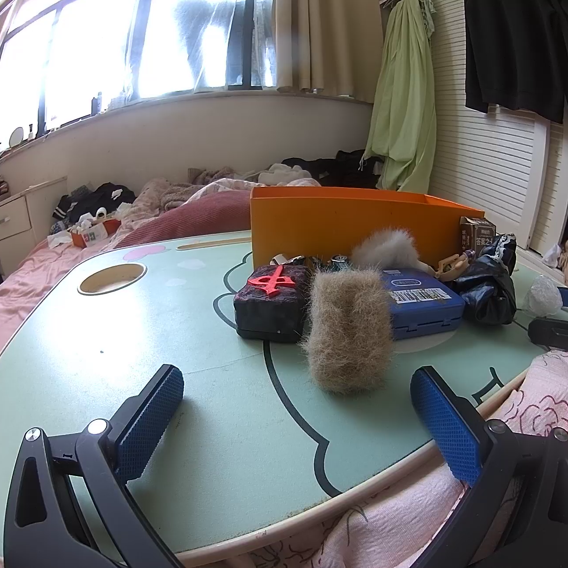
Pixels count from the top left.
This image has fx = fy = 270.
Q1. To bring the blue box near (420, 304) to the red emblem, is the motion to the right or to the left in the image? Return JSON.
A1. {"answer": "left"}

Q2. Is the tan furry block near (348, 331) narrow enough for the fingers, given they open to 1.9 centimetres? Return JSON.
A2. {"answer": false}

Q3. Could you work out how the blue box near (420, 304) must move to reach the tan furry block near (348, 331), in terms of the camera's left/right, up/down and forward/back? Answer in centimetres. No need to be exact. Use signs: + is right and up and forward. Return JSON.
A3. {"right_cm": -5, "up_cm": -1, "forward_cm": -4}

